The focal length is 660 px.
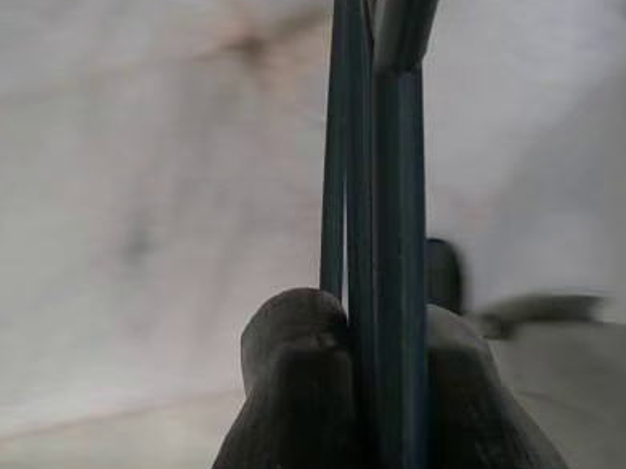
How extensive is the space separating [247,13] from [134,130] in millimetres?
158

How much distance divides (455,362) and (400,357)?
1.1 centimetres

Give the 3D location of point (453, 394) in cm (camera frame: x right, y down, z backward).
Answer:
(1.5, 1.7, -6.7)

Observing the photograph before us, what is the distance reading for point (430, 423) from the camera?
0.213 feet

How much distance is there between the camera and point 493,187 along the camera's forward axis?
2.075 feet

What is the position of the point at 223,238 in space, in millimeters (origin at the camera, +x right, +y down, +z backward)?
(-87, 5, -635)

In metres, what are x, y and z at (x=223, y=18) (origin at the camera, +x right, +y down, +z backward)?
(-0.086, -0.208, -0.634)

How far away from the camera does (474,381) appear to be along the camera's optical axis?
0.227 feet

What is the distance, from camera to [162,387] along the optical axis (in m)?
0.636

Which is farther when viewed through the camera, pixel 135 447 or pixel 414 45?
pixel 135 447

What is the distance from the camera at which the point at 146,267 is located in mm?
636

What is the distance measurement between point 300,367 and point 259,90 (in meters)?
0.583

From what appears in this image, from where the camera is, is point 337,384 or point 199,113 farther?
point 199,113

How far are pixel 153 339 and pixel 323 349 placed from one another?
0.590 m

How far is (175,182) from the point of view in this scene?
0.635 meters

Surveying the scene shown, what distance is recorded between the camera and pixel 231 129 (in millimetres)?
633

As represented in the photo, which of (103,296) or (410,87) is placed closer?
(410,87)

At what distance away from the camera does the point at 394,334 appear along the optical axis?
6.5 cm

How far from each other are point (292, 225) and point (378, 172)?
1.866 ft

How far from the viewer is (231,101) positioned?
633 millimetres

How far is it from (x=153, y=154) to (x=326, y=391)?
596mm
